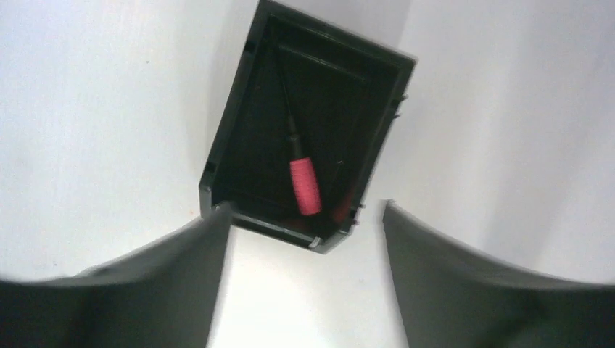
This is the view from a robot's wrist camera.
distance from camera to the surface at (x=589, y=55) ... 32 centimetres
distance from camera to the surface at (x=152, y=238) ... 31 centimetres
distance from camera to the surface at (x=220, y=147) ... 23 centimetres
